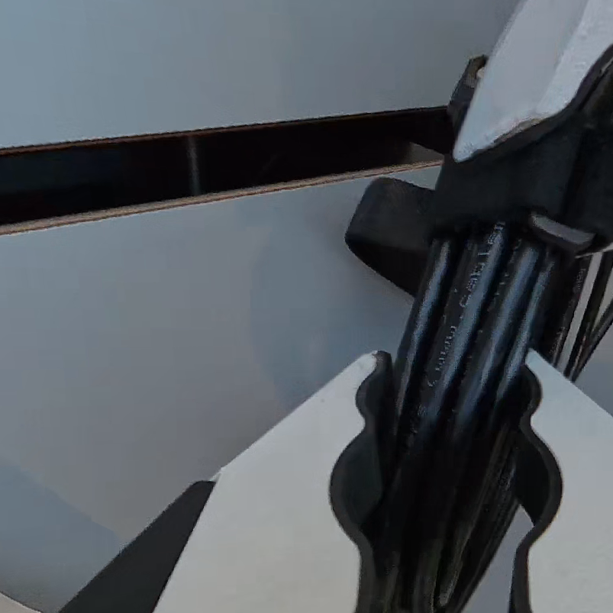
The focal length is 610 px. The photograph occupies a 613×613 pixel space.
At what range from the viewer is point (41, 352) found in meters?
0.198

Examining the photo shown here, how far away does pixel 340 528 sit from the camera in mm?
83

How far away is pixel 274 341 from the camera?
229 mm

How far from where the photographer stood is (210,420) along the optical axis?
0.728 feet

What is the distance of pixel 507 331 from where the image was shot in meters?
0.111

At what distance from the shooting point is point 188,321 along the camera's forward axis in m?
0.215

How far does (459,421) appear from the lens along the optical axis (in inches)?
4.34

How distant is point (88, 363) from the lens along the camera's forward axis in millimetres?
204

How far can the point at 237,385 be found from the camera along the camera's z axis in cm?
22.5
